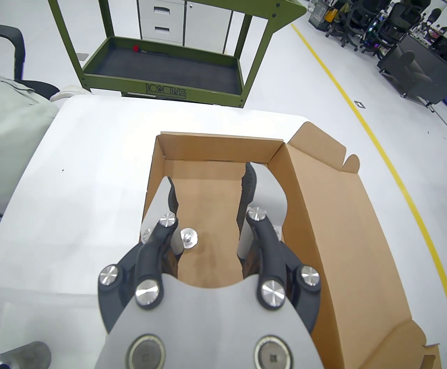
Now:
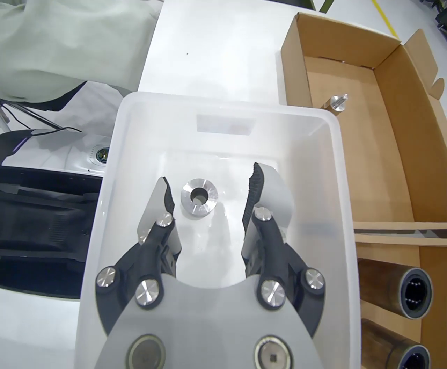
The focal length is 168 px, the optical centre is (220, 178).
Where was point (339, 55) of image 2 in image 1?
[224, 157]
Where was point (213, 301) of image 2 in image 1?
on the gripper
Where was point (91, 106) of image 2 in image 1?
hidden
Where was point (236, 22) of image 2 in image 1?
[125, 129]
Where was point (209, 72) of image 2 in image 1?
[79, 191]
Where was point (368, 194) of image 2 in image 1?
hidden
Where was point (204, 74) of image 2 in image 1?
[72, 195]
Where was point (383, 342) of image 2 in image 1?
out of view
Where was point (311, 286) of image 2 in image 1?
on the gripper
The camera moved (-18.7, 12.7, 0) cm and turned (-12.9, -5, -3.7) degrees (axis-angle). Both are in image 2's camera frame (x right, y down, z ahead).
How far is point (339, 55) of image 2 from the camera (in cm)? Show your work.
In image 1: (224, 157)
Lens distortion: too large to triangulate
Depth by eye ≈ 29.6 cm
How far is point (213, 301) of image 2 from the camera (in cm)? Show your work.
In image 1: it moves with the camera, so can't triangulate
Depth by eye ≈ 5.5 cm
